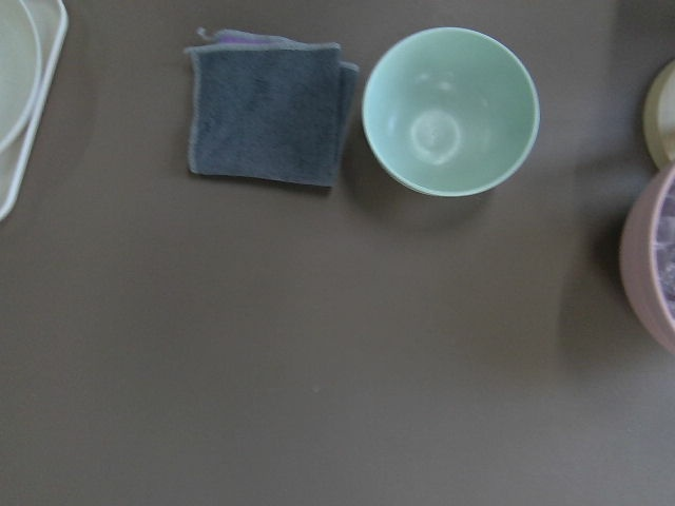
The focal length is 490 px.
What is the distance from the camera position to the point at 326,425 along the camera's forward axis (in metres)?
0.396

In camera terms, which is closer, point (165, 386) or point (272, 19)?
point (165, 386)

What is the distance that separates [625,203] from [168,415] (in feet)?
1.396

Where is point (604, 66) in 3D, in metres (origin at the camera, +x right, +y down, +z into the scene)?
(0.239, -0.166, 0.437)

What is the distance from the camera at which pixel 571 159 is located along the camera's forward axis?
0.427 meters

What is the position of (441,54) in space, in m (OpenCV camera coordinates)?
(0.083, -0.159, 0.393)

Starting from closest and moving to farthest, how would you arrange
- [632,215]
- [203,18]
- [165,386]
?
[632,215] → [165,386] → [203,18]

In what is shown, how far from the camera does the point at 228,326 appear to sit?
0.402 metres

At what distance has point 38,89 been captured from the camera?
402 mm

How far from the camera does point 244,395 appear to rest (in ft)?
1.299

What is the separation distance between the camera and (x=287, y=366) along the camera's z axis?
400 millimetres

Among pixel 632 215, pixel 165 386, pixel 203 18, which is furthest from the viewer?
pixel 203 18

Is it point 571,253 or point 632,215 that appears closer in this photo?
point 632,215

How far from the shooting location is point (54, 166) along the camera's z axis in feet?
1.348

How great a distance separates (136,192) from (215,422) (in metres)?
0.201

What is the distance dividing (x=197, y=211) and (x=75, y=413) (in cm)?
19.0

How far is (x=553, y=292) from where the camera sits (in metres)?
0.413

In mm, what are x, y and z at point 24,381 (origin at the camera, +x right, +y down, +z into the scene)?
(-253, 105, 392)

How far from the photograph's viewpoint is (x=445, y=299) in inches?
16.13

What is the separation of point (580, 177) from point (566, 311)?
117 millimetres

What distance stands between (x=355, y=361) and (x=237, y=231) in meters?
0.146

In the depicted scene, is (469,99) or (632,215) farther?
(469,99)

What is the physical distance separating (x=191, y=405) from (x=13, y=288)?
0.176 metres
